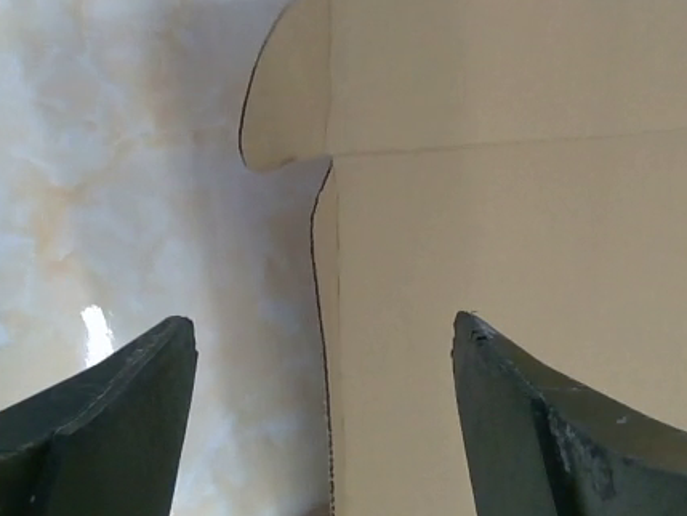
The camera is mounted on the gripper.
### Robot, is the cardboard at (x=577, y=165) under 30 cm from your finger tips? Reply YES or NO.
YES

